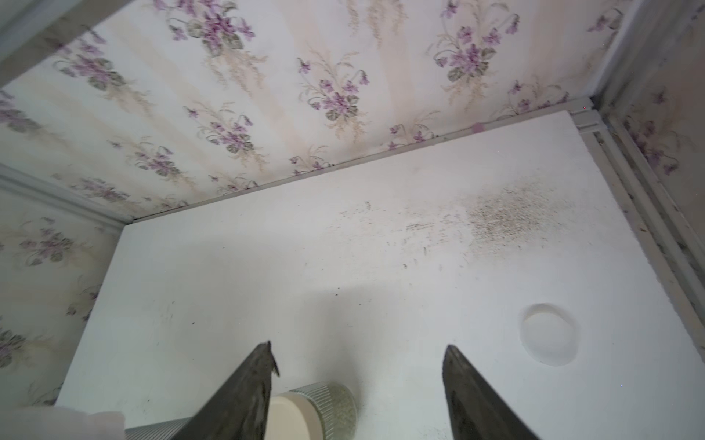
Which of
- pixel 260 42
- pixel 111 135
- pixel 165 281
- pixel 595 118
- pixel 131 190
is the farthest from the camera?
pixel 131 190

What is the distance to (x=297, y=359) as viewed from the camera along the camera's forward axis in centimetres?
40.1

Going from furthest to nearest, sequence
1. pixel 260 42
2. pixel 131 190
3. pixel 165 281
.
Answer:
pixel 131 190 > pixel 165 281 > pixel 260 42

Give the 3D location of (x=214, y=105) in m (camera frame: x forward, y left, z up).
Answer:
(0.464, 0.264, 0.198)

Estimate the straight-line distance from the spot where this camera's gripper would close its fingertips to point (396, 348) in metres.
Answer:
0.30

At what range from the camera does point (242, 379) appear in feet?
0.25

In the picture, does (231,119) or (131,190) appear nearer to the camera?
(231,119)

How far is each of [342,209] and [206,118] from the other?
1.034 ft

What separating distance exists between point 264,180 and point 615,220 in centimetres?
65.7

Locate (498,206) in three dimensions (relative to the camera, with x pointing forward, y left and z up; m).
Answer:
(0.390, -0.227, 0.017)

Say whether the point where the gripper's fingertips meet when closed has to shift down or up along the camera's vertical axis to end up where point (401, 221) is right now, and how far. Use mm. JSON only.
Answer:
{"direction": "up", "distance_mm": 46}

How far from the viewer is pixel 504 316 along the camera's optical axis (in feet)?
1.09

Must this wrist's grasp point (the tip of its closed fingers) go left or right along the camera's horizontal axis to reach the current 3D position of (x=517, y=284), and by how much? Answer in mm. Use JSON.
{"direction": "right", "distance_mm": 223}

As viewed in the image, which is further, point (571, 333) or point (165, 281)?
point (165, 281)

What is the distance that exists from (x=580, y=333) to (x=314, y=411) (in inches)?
12.66

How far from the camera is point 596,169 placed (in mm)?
364

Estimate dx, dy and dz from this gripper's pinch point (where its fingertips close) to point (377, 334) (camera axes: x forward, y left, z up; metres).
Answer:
(0.280, -0.034, -0.114)

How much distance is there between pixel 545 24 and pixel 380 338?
0.49m

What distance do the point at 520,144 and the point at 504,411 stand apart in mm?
461

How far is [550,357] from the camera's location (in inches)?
11.78

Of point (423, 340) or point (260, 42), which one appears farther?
point (260, 42)

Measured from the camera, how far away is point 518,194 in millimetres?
388

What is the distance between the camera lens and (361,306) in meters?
0.40

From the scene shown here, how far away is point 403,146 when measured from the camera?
525mm

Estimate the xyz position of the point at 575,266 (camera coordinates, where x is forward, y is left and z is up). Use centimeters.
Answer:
(32.7, -29.1, -5.9)

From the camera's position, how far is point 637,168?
382 mm

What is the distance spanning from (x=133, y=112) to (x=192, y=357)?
0.45 m
